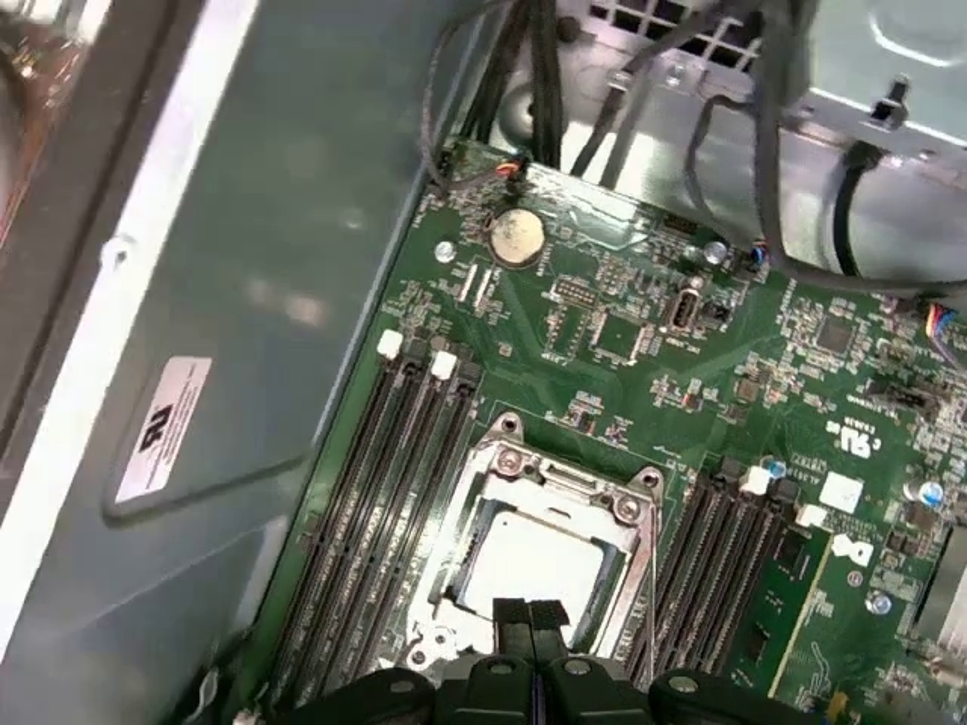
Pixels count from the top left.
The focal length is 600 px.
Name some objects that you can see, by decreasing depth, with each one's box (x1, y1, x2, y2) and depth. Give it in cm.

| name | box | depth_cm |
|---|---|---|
| black cable | [459, 0, 529, 142] | 24.2 |
| black cable | [530, 0, 564, 168] | 23.6 |
| black cable | [683, 94, 752, 240] | 23.4 |
| black RAM slot | [270, 359, 422, 708] | 22.6 |
| black cable | [833, 140, 884, 276] | 22.5 |
| black RAM slot | [307, 382, 446, 696] | 22.4 |
| black RAM slot | [293, 376, 435, 705] | 22.4 |
| black RAM slot | [270, 358, 400, 684] | 22.3 |
| green motherboard | [233, 142, 967, 723] | 21.9 |
| black cable | [571, 0, 766, 175] | 20.7 |
| black cable | [420, 0, 511, 193] | 19.3 |
| black cable | [754, 0, 967, 298] | 15.0 |
| gray metal computer case | [0, 0, 967, 725] | 12.1 |

